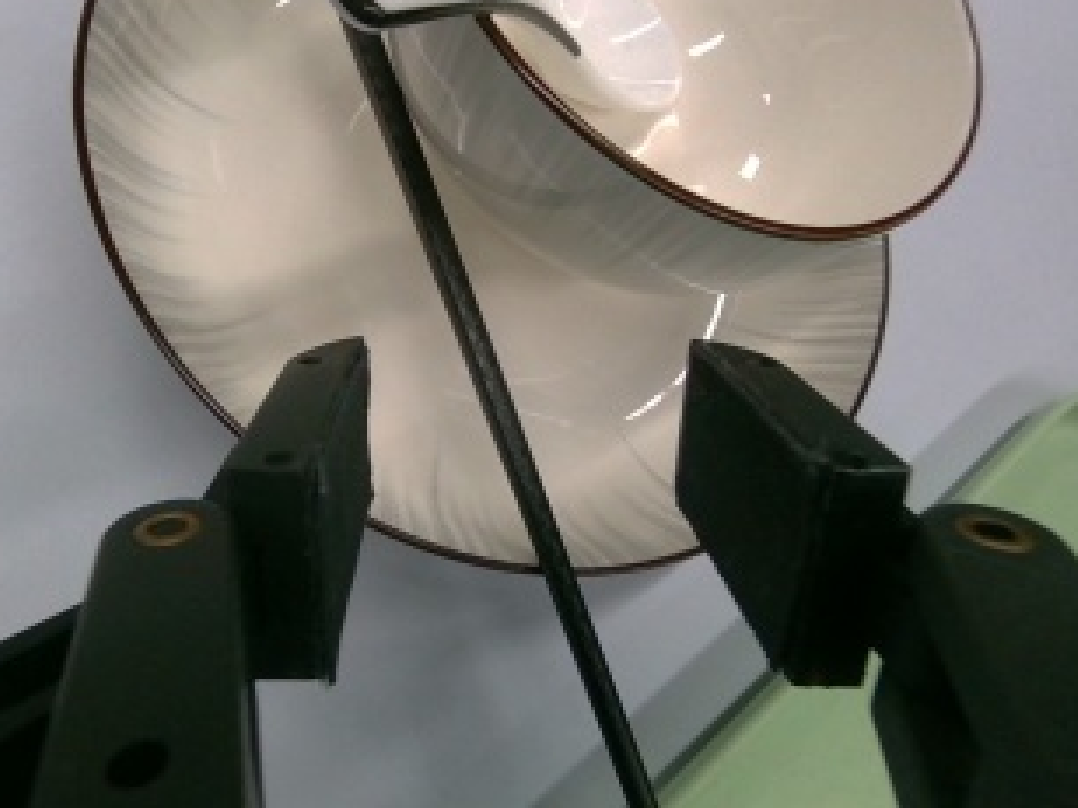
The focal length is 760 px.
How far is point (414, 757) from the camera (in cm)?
15.0
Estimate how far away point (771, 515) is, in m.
0.082
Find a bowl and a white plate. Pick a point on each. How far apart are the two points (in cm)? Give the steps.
Bowl: at (803, 141), depth ~ 16.9 cm
White plate: at (257, 232), depth ~ 16.1 cm
Gap across the image ~ 12.2 cm
Depth gap = 16.9 - 16.1 = 0.8 cm
Distance = sqrt(gap across the image**2 + depth gap**2) = sqrt(12.2**2 + 0.8**2) = 12.2 cm
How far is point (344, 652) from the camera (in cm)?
15.1
